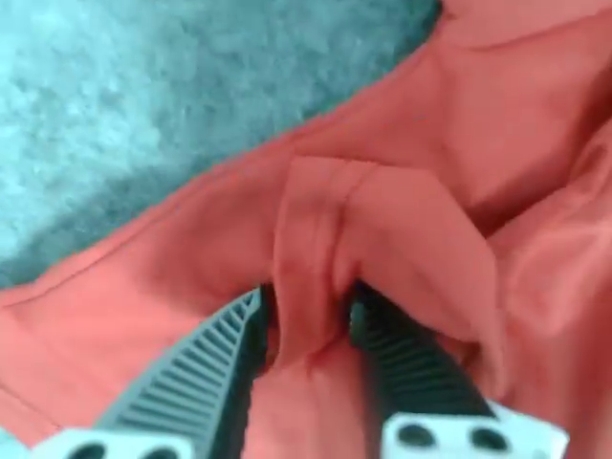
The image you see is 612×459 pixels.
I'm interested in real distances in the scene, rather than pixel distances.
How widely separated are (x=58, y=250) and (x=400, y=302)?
0.097 meters

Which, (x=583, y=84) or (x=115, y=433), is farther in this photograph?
(x=583, y=84)

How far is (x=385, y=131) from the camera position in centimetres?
10.8

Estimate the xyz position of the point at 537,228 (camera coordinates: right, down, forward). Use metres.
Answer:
(0.061, -0.001, 0.114)

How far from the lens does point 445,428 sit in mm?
73

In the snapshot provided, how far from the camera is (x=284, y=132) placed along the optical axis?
11.3 cm

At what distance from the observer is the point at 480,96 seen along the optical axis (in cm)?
10.4

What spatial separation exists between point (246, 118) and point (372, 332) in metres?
0.063

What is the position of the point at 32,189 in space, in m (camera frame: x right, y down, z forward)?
(-0.073, -0.011, 0.116)

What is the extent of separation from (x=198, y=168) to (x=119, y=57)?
32 millimetres

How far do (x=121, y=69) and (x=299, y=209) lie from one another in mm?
55

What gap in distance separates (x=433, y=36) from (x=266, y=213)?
2.34 inches

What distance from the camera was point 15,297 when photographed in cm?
12.4

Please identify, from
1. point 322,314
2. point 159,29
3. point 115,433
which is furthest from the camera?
point 322,314

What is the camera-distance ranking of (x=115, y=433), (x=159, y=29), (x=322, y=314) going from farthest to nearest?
(x=322, y=314), (x=159, y=29), (x=115, y=433)

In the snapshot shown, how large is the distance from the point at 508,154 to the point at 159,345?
111 millimetres

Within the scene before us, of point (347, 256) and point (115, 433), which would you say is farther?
point (347, 256)

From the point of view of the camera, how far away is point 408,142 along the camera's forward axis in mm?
108

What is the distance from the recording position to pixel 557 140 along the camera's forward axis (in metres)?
0.109

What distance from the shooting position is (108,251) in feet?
0.389

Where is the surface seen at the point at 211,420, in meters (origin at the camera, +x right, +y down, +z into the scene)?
(-0.017, 0.034, 0.079)

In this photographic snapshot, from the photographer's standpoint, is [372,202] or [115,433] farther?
[372,202]

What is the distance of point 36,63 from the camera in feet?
0.338
